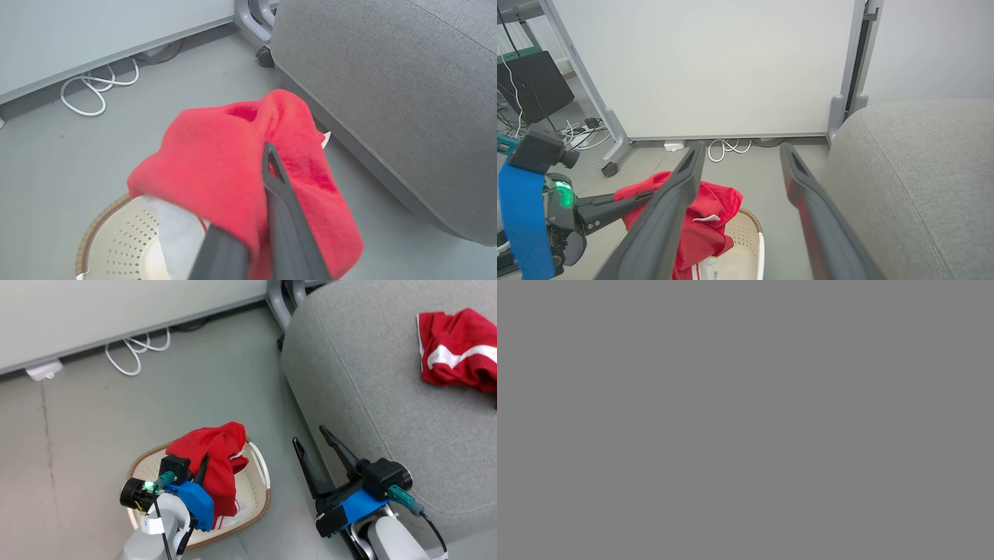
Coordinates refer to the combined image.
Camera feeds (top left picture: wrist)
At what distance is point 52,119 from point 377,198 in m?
0.76

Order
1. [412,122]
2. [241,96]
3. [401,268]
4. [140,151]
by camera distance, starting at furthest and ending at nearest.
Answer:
[241,96]
[140,151]
[401,268]
[412,122]

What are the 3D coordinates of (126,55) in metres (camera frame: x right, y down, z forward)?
(-0.308, -0.215, 0.572)

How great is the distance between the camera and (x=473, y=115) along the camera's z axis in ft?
0.76

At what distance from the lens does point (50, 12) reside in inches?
16.54

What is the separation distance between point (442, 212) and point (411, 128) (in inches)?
5.62

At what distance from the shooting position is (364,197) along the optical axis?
0.46m

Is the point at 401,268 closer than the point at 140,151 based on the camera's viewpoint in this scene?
Yes

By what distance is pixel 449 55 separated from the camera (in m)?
0.23

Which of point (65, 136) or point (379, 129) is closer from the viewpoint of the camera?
point (379, 129)

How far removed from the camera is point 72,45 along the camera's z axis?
485 mm

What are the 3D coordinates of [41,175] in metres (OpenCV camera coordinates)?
(-0.419, 0.072, 0.465)

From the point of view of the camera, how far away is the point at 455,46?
0.23 meters

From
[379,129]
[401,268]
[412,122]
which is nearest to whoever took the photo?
[412,122]

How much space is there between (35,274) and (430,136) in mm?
648

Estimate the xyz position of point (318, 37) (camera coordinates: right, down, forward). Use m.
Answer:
(0.120, -0.175, 0.365)

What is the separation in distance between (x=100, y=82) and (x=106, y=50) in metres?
0.10

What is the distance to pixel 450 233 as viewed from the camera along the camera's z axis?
1.098 ft

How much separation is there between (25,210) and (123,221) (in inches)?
10.94

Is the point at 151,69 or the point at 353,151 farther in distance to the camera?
the point at 151,69

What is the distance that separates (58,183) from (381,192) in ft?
2.19

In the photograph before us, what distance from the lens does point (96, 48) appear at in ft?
1.70

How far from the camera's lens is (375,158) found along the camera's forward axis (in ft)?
1.25
